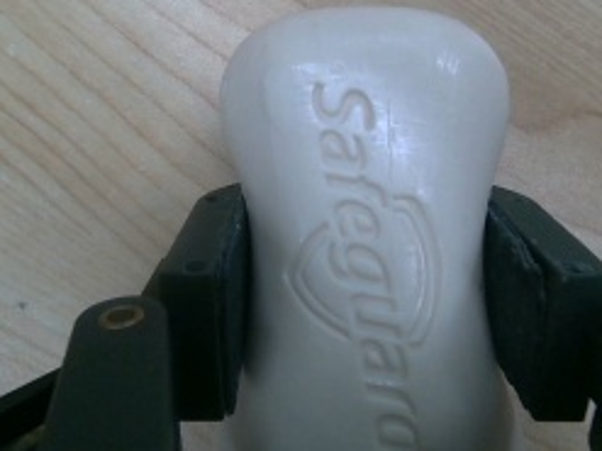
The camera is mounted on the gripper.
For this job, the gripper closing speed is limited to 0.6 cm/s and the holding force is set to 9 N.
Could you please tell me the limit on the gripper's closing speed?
0.6 cm/s
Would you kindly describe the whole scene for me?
A pale bar of soap with the word "Safeguard" pressed into it sits between two dark gripper fingers. Behind it is a light brown surface with a visible wood grain.
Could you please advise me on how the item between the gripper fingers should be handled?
Hold it by its narrower middle with a gentle, steady grip, as its smooth surface could slip.
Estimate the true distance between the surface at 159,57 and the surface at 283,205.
5.7 cm
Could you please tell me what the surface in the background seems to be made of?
Wood, or a wood-look material
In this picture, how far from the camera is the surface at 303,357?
8.1 cm
